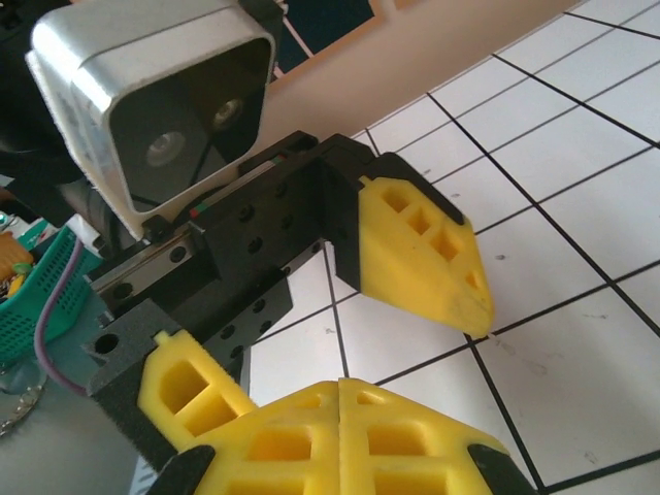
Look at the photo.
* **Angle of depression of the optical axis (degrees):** 35
